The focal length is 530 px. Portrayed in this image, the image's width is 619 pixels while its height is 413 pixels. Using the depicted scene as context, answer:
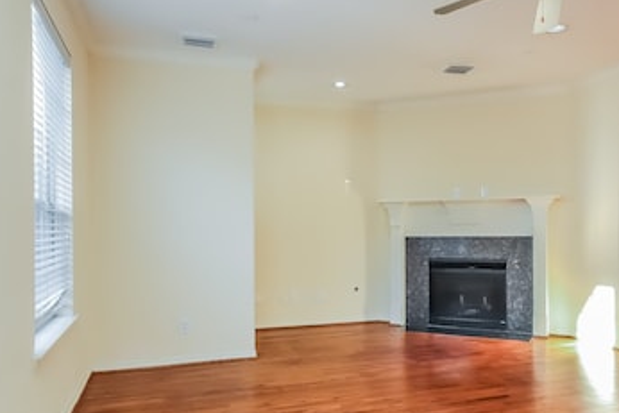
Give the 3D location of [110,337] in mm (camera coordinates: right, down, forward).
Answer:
(-1648, 1098, 4487)

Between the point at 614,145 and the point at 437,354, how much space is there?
262cm

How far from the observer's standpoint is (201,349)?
4.68 metres

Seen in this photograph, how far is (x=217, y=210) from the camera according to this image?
15.5 ft

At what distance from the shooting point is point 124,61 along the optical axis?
15.2 feet

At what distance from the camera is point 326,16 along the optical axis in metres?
3.80

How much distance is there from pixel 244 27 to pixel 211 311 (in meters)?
2.35

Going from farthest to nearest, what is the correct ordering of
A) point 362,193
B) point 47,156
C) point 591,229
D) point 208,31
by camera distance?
point 362,193 → point 591,229 → point 208,31 → point 47,156

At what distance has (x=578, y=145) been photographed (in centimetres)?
546

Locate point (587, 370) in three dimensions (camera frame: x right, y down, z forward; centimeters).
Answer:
(228, 135, 412)

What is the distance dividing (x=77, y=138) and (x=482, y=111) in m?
4.15

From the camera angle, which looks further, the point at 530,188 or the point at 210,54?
the point at 530,188

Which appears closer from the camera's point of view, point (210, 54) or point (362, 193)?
point (210, 54)

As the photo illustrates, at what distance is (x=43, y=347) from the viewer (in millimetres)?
2660

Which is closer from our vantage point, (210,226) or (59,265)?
(59,265)

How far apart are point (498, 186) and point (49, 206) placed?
14.8 feet

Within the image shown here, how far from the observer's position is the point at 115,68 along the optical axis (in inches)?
181

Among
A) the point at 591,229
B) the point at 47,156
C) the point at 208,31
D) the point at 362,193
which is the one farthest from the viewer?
the point at 362,193

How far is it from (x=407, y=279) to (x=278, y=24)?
136 inches

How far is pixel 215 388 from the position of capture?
3882 millimetres

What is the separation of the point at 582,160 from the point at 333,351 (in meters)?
3.23

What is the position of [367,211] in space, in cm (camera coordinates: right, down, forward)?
(73, 8, 655)

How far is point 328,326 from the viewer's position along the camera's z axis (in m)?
6.25
